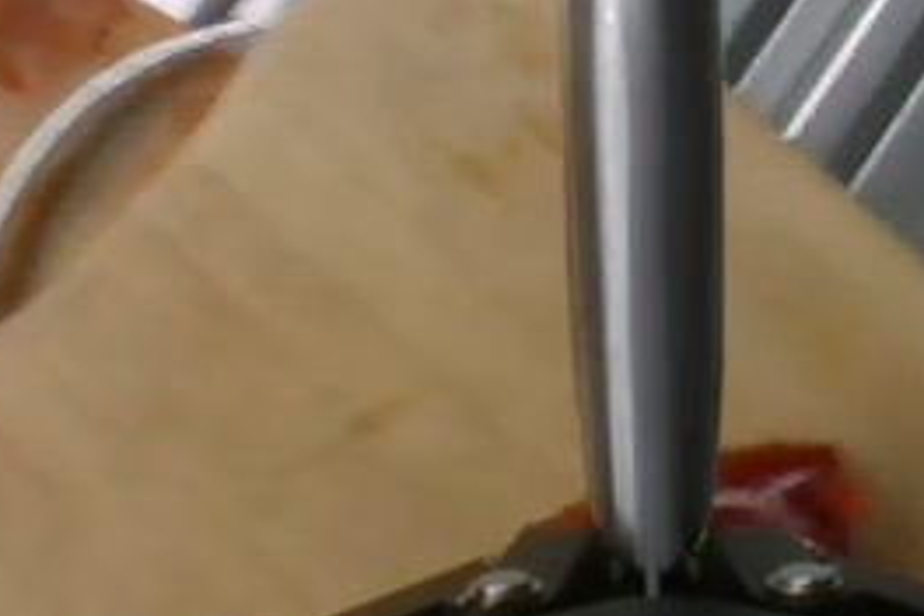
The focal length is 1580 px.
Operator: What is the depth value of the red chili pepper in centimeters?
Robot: 35.9
